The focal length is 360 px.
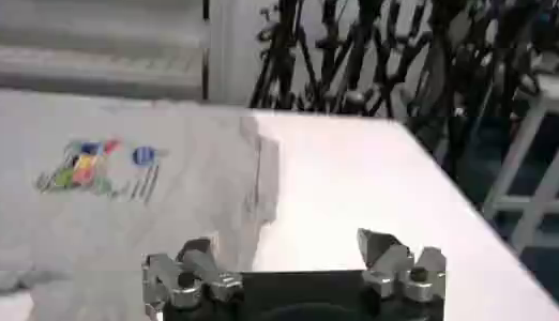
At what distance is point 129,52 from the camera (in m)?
1.090

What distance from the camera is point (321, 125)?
0.646m

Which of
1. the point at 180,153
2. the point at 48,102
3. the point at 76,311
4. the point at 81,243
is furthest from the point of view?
the point at 48,102

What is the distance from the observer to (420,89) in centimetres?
124.3

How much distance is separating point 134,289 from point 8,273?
0.118 m

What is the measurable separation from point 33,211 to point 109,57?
2.524ft

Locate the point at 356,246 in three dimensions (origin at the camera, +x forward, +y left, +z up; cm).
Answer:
(39.2, -8.5, -9.6)

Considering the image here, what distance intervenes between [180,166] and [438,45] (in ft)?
3.534

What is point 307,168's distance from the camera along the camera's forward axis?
0.520 m

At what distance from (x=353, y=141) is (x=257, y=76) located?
3.332 ft

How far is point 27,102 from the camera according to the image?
61.0 centimetres

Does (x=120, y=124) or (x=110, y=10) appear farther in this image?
(x=110, y=10)

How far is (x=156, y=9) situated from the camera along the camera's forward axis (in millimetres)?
1318

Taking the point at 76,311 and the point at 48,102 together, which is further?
the point at 48,102

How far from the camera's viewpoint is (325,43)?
1.172m

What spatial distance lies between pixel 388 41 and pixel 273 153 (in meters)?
0.945

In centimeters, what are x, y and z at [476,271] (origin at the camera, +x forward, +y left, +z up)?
(37.8, -21.3, -12.0)

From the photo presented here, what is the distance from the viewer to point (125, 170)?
1.541ft

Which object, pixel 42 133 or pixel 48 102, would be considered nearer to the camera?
pixel 42 133

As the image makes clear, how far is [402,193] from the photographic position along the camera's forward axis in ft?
1.605

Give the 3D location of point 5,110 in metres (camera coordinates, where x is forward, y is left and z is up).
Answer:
(0.578, 0.447, 0.081)

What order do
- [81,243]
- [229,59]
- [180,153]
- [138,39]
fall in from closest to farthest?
[81,243] < [180,153] < [138,39] < [229,59]

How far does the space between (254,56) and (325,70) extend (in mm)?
418
